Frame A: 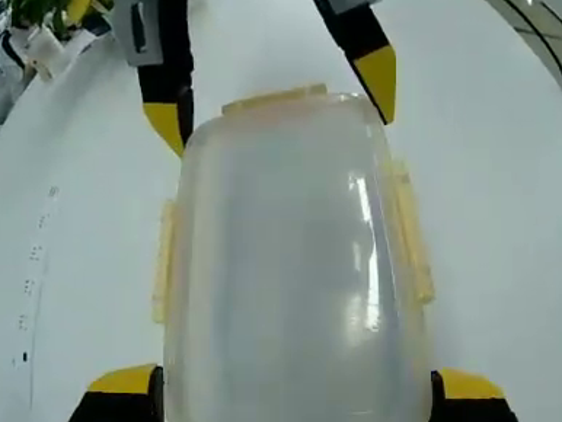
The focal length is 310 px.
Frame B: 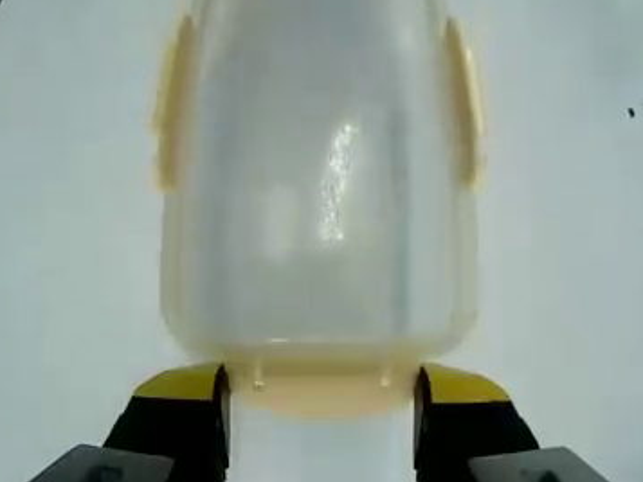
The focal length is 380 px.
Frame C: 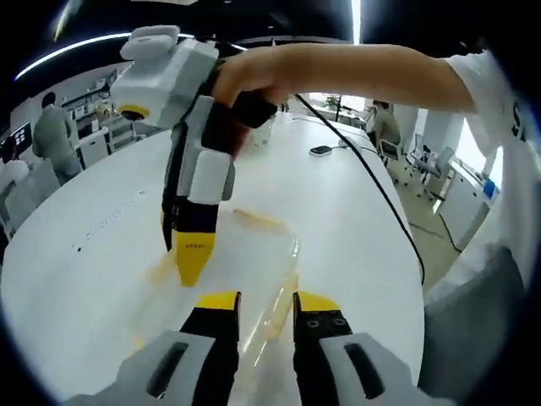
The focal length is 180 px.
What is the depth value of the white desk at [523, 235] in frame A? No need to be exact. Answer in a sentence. Its depth is about 0.17m.
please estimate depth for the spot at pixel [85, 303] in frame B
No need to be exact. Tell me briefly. Somewhere near 0.20m.
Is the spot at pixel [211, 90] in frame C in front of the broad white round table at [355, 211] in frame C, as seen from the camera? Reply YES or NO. YES.
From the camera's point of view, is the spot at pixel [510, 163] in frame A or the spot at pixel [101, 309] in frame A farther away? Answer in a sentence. The spot at pixel [101, 309] in frame A is more distant.
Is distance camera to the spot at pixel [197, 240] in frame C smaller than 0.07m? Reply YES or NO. NO.
